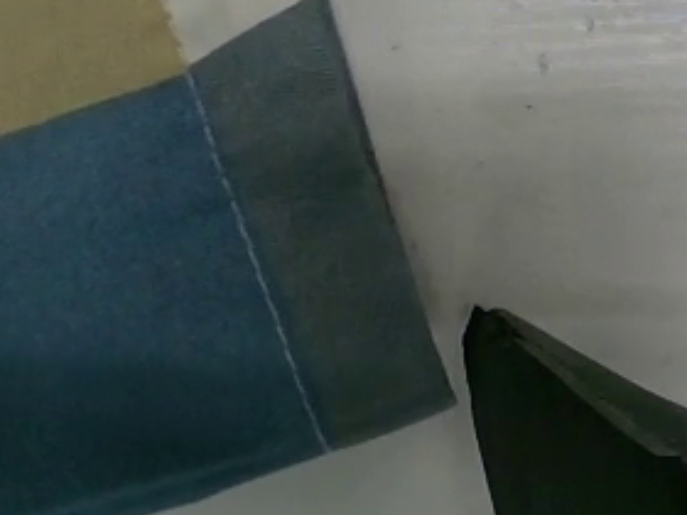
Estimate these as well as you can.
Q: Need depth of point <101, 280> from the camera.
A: 15.3 cm
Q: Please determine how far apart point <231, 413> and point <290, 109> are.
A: 5.0 cm
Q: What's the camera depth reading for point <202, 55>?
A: 14.8 cm
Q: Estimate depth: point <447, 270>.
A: 15.6 cm
